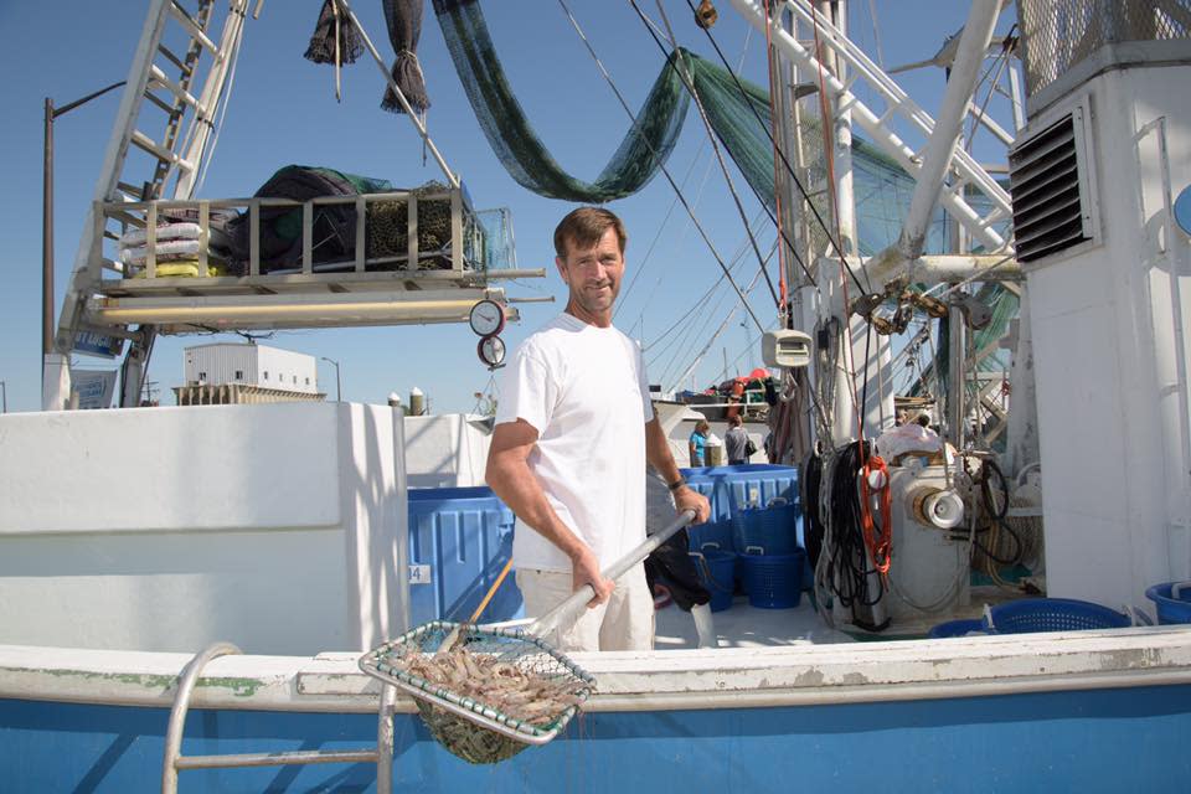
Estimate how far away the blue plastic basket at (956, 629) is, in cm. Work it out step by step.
Opposite edges: (929, 633), (989, 627)
Physical size ~ 24.8 cm
Apparent size = sqrt((989 - 929)**2 + (633 - 627)**2) = 60 px
Focal length ~ 740 px
Depth = focal length * physical size / apparent size = 740 * 24.8 / 60 = 305.9 cm
